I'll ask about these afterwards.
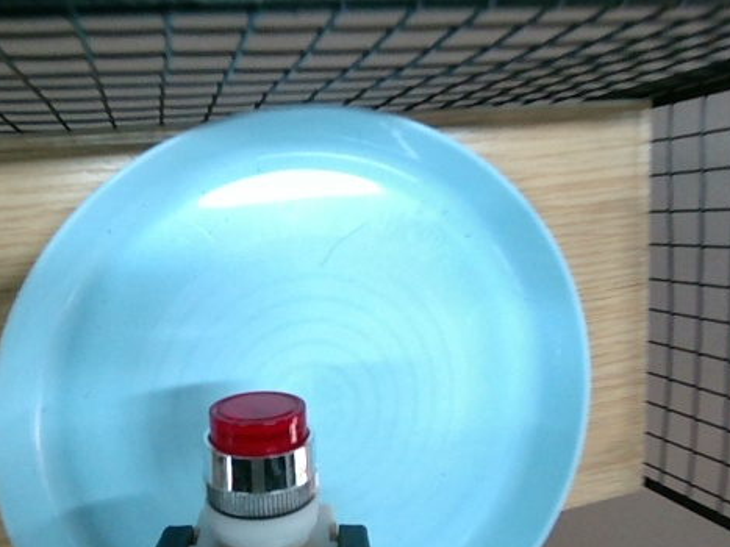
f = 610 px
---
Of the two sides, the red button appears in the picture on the left.
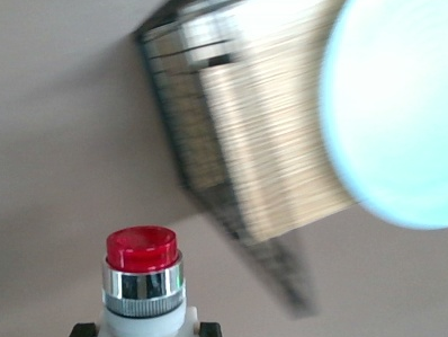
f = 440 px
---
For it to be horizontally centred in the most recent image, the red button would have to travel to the right.
